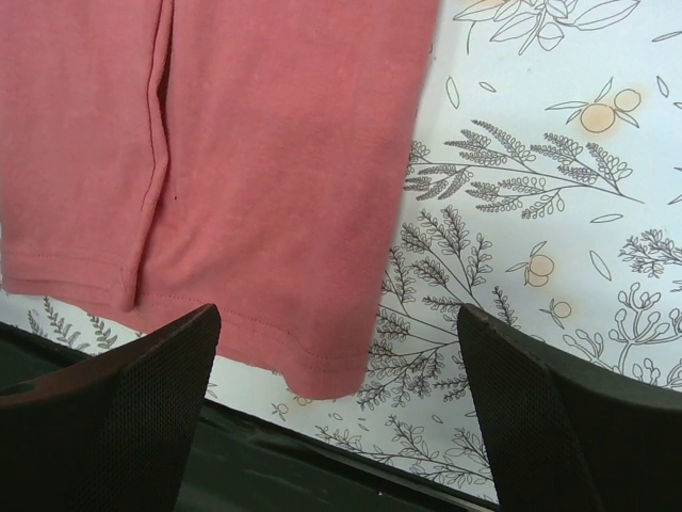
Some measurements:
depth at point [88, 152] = 24 cm
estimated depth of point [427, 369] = 19 cm
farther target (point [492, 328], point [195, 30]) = Point [195, 30]
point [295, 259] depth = 21 cm
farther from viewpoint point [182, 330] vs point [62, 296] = Point [62, 296]
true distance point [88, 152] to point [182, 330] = 17 cm
